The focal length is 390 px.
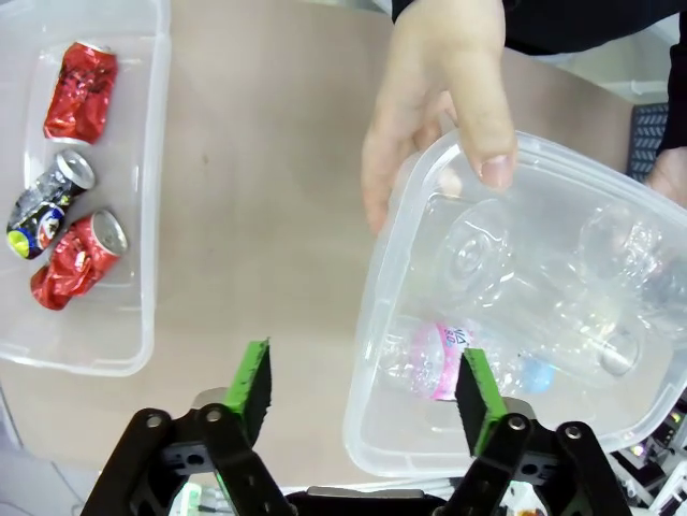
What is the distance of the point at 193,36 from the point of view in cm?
31.8

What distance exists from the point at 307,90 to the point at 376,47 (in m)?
0.084

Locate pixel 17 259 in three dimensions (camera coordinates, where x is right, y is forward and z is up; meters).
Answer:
(-0.378, 0.339, 0.005)

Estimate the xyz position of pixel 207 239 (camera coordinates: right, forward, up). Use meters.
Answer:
(-0.137, 0.376, 0.025)

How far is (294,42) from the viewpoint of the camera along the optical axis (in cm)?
33.8

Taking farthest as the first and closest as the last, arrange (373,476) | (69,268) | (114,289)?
1. (373,476)
2. (114,289)
3. (69,268)

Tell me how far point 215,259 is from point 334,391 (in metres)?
0.208

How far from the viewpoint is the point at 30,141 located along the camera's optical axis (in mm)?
309

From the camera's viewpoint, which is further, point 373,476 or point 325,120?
point 373,476

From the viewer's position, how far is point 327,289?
41.3 cm

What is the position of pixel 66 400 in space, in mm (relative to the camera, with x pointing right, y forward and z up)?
(-360, 393, -177)

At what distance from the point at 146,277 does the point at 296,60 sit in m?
0.266

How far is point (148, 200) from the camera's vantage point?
13.97 inches

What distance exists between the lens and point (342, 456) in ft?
1.584

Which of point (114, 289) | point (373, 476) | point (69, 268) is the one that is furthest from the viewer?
point (373, 476)

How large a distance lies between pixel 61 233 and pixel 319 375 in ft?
1.085

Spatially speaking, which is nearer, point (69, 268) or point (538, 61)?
point (69, 268)

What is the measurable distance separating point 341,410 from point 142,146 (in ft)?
1.232

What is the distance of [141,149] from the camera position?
1.117 ft

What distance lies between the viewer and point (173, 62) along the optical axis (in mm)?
322

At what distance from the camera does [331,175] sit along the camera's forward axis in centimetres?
38.1

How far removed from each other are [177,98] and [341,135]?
0.168 metres

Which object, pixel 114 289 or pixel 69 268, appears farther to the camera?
pixel 114 289
